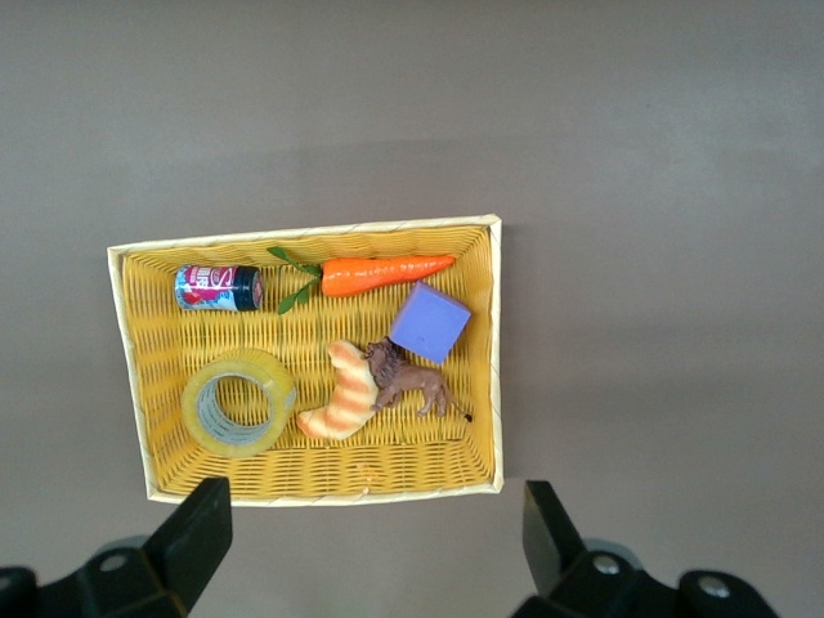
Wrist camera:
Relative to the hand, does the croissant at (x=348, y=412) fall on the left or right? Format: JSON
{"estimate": "left"}
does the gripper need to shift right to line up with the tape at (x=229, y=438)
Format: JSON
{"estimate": false}
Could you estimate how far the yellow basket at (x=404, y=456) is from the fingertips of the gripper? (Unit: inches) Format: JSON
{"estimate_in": 16.5}
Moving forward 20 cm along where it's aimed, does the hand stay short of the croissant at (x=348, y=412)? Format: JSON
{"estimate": true}
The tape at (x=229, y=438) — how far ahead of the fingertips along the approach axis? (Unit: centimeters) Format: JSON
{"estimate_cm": 37.7}
